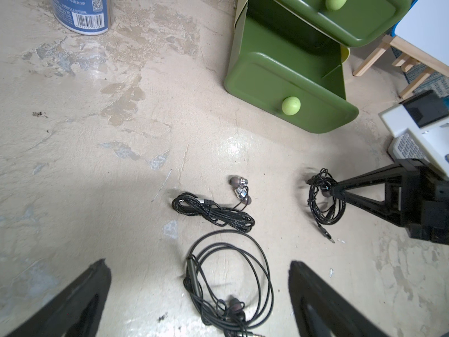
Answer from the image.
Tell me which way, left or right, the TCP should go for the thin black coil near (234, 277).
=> Right, I think.
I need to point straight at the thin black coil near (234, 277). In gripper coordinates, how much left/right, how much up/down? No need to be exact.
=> You'd move 4 cm to the right and 10 cm down.
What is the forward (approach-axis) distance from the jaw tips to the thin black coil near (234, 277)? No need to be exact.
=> Close to 7 cm.
